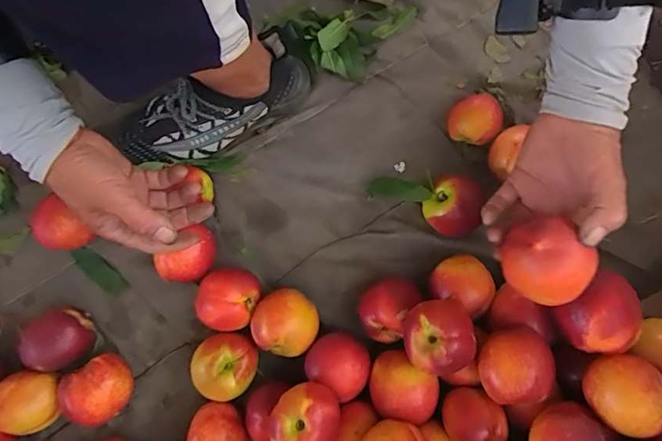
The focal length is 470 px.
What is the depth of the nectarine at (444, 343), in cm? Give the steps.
Endpoints: (439, 298), (439, 377)
True span ~ 7.0 cm
Span in the image = 377 - 298 = 79 px
Distance = focal length * true span / span in the image = 470 * 7.0 / 79 = 41.6 cm
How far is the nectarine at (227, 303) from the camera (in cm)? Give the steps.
Endpoints: (195, 298), (260, 297)
True span ~ 6.8 cm
Span in the image = sqrt((260 - 195)**2 + (298 - 297)**2) = 65 px
Distance = focal length * true span / span in the image = 470 * 6.8 / 65 = 49.2 cm
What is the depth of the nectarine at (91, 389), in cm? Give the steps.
Endpoints: (62, 414), (130, 369)
True span ~ 8.2 cm
Span in the image = sqrt((130 - 62)**2 + (414 - 369)**2) = 82 px
Distance = focal length * true span / span in the image = 470 * 8.2 / 82 = 47.0 cm
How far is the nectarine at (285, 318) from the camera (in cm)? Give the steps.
Endpoints: (249, 323), (320, 323)
True span ~ 7.1 cm
Span in the image = 320 - 249 = 71 px
Distance = focal length * true span / span in the image = 470 * 7.1 / 71 = 47.0 cm
